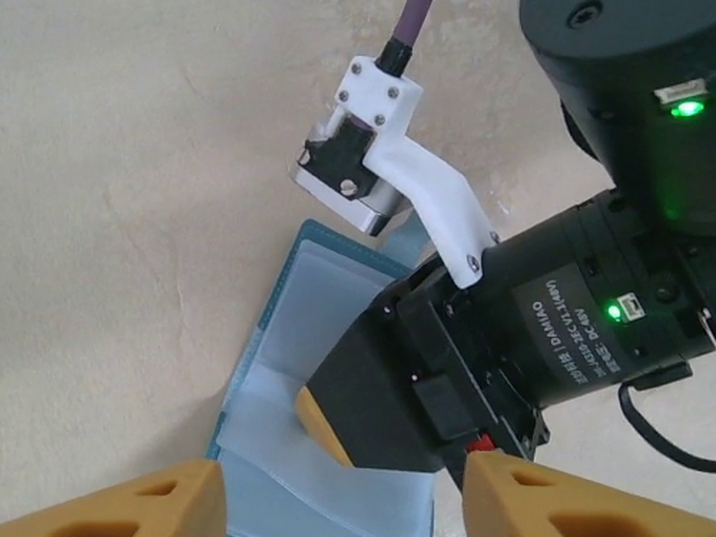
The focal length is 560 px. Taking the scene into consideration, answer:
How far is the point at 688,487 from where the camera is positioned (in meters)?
0.31

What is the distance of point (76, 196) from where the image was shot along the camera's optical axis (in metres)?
0.24

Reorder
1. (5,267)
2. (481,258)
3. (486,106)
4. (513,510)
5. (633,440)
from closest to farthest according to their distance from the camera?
(513,510) → (481,258) → (5,267) → (633,440) → (486,106)

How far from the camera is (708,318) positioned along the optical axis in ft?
0.49

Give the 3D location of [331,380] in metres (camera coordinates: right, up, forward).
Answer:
(-0.010, -0.040, 0.201)

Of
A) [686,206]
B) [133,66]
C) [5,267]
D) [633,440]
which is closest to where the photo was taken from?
[686,206]

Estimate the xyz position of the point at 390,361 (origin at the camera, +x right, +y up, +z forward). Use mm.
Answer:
(11, -32, 191)

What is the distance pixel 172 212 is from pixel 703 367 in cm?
31.7

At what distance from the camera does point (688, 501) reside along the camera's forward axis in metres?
0.31

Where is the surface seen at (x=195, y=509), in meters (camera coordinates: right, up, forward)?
(-0.023, -0.034, 0.078)

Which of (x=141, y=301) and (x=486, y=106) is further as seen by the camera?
(x=486, y=106)

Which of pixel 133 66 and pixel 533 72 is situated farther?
pixel 533 72

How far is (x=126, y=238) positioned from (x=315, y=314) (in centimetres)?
9.3

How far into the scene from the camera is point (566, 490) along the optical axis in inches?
3.01

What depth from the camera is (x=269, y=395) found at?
247mm

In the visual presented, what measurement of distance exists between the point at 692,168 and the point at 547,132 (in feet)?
0.84

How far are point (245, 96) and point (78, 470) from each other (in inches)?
7.51

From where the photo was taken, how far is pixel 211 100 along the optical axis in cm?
27.9

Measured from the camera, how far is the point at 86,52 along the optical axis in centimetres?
26.4

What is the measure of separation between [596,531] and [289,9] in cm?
30.6

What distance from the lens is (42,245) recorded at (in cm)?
23.2

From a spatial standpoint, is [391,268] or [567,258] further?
[391,268]

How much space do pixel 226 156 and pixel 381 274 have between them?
0.317ft
